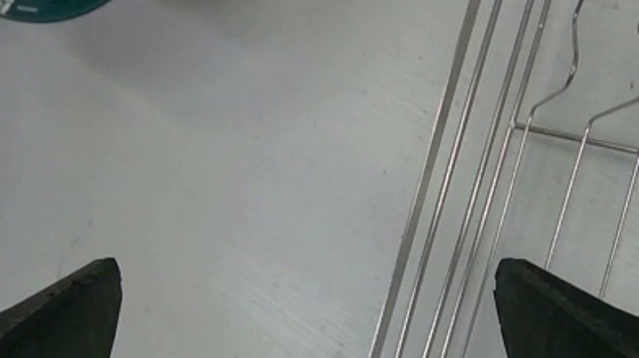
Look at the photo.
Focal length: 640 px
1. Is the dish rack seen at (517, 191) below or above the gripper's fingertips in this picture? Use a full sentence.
In the picture, the dish rack seen at (517, 191) is above the gripper's fingertips.
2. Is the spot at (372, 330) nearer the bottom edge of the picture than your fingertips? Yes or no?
Yes.
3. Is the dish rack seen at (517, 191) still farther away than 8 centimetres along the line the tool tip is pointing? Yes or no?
yes
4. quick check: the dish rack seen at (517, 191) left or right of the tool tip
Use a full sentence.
The lateral correction needed for the dish rack seen at (517, 191) is to the right.
